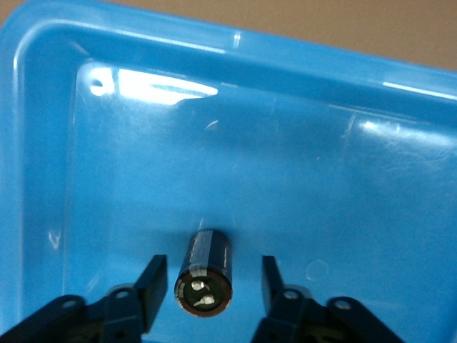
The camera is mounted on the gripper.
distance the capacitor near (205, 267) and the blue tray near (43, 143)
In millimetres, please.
The direct distance between the capacitor near (205, 267) and the blue tray near (43, 143) works out to 112 mm.
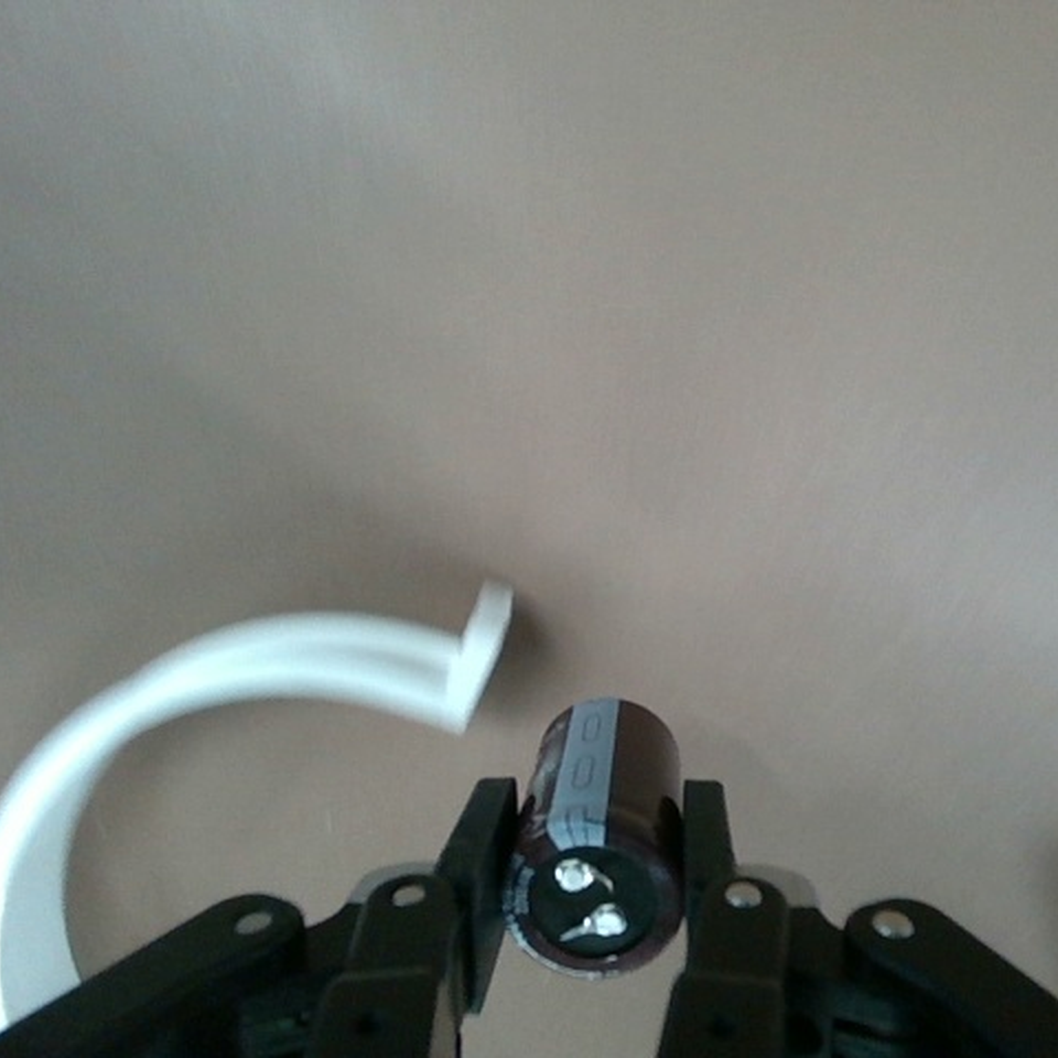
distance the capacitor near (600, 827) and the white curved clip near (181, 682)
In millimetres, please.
The direct distance between the capacitor near (600, 827) and the white curved clip near (181, 682) works out to 111 mm.
